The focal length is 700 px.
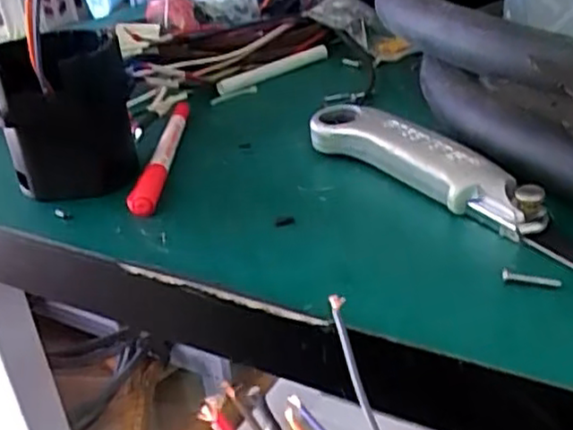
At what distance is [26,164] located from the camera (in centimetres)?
36.0

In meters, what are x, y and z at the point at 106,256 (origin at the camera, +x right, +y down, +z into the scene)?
(-0.081, 0.019, 0.319)

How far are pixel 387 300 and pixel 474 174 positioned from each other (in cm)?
8.2

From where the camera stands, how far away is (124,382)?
1.358 metres

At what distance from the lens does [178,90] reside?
1.534ft

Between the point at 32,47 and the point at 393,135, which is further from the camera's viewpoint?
the point at 393,135

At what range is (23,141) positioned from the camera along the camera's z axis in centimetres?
35.1

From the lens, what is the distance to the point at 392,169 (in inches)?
13.92

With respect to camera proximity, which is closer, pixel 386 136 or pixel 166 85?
pixel 386 136

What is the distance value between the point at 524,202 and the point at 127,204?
189 millimetres

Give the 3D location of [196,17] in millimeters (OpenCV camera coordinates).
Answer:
(-69, -153, 541)

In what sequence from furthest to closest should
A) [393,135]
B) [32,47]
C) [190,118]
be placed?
[190,118], [393,135], [32,47]

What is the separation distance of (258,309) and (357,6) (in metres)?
0.357

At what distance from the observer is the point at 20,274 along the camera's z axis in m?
0.362

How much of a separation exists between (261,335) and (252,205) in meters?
0.079

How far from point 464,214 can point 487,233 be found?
0.016 metres

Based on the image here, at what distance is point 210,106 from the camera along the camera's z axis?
486mm

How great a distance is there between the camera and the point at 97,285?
33.0 centimetres

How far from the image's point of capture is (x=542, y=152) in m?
0.322

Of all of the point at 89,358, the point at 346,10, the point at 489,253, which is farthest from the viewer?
the point at 89,358

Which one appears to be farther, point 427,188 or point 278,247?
point 427,188

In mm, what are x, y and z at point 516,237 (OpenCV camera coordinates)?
(99, 10, 298)

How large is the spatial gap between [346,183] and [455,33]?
0.358ft
